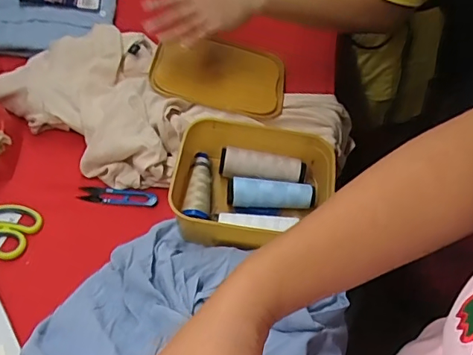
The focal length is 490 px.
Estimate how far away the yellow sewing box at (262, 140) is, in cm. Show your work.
Endpoints: (170, 182), (336, 182)
Real span ≈ 21.3 cm
Span in pixels = 336 - 170 = 166 px
Distance = focal length * real span / span in pixels = 490 * 21.3 / 166 = 62.9 cm
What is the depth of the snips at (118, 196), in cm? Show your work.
Endpoints: (80, 194), (158, 200)
Real span ≈ 10.3 cm
Span in pixels = sqrt((158 - 80)^2 + (200 - 194)^2) = 78 px
Distance = focal length * real span / span in pixels = 490 * 10.3 / 78 = 64.7 cm
